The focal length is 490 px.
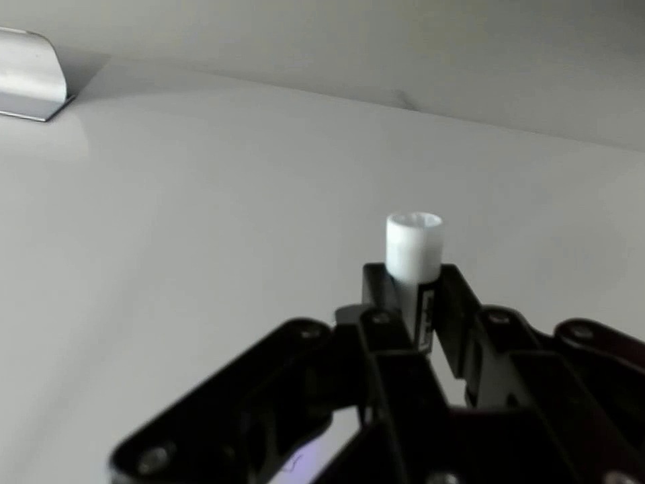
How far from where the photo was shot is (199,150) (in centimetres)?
36.0

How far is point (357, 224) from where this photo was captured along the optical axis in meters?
0.311

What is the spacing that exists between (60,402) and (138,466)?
173 millimetres

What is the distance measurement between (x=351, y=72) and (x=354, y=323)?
41.1 cm

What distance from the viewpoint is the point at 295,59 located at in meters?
0.497

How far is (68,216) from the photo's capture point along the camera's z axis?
308 millimetres

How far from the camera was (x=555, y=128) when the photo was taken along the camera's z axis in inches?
18.96

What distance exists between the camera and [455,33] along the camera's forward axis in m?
0.471

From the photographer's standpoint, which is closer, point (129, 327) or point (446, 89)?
point (129, 327)

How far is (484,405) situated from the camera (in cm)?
11.7

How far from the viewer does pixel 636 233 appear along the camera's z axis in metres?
0.314

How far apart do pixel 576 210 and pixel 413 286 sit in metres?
0.226

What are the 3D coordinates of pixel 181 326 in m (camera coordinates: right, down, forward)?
(-0.073, 0.043, 0.253)

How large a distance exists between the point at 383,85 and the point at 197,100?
0.189 metres

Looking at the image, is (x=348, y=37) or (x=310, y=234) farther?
(x=348, y=37)

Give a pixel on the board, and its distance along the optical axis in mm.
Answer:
[222, 208], 318 mm

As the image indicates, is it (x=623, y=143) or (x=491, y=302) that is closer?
(x=491, y=302)

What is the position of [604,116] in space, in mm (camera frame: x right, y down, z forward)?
(269, -120, 473)
